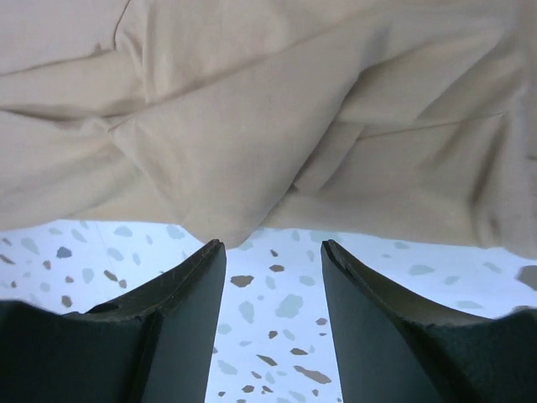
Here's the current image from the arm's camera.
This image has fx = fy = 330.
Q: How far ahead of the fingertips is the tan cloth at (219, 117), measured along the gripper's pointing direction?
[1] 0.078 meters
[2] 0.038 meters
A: 1
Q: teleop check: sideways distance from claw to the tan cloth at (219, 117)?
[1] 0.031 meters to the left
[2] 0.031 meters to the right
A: 1
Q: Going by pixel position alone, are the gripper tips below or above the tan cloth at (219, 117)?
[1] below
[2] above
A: 1
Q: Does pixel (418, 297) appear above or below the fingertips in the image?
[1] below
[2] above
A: 1
